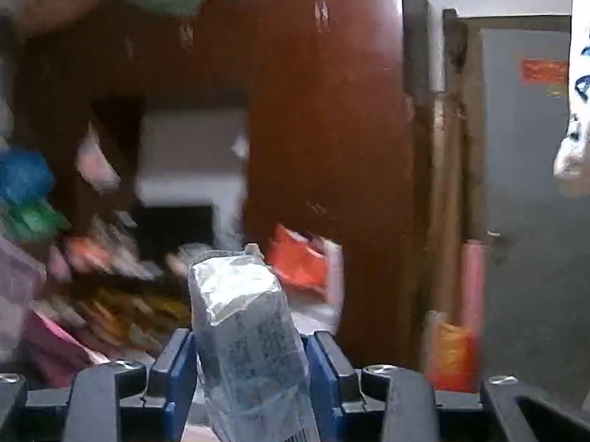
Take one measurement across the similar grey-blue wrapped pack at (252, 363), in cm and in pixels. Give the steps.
Actual span: about 2.6 cm
Endpoints: (200, 372), (305, 354)
Span in the image = sqrt((305 - 200)^2 + (372 - 354)^2) = 107 px
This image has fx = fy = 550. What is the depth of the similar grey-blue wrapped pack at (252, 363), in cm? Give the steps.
Distance from the camera = focal length * actual span / span in the image = 550 * 2.6 / 107 = 13.4 cm
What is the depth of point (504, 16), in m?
2.517
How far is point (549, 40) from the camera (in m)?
2.239
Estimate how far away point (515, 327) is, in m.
2.271
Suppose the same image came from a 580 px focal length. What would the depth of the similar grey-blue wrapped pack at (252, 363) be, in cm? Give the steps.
Distance from the camera = focal length * actual span / span in the image = 580 * 2.6 / 107 = 14.1 cm
